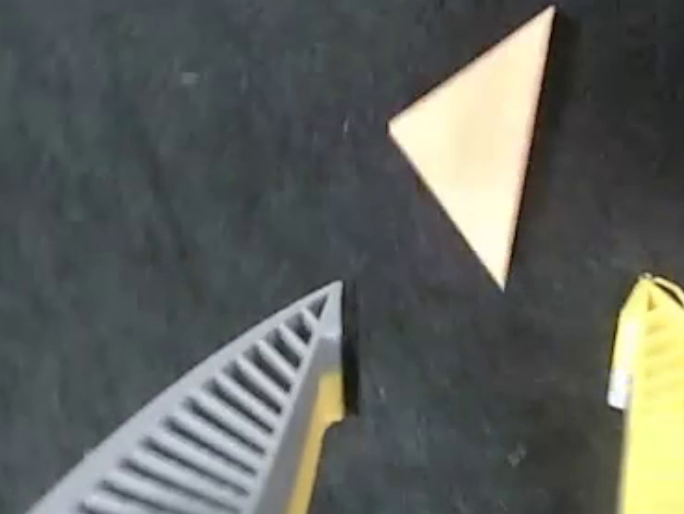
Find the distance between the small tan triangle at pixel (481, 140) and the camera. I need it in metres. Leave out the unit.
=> 0.144
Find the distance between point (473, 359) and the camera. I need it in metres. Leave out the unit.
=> 0.156
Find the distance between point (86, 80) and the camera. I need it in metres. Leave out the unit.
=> 0.159
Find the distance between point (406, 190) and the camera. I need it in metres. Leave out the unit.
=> 0.151
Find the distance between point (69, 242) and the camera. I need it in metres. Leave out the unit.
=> 0.168
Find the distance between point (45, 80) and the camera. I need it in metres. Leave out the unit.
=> 0.161
